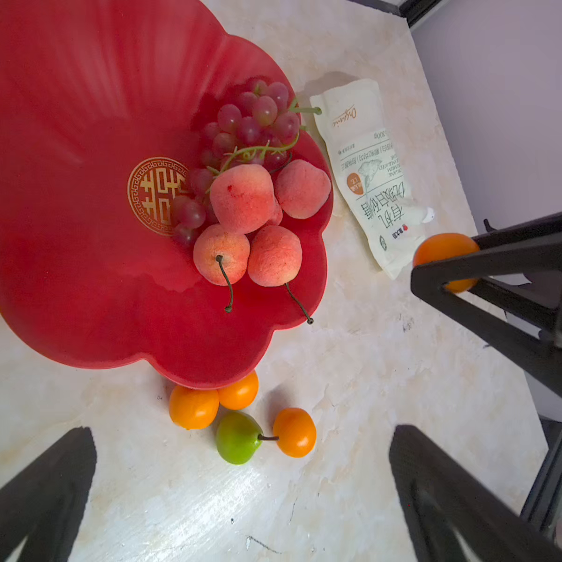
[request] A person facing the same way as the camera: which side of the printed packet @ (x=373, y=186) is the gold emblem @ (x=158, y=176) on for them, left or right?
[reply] left
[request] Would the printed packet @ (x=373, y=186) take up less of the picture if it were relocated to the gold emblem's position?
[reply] no
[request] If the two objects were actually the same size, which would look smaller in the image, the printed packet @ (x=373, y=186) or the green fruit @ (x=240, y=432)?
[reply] the printed packet
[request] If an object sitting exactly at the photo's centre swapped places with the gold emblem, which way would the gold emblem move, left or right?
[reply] right
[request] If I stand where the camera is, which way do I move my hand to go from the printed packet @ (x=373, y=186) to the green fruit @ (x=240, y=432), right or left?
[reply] left
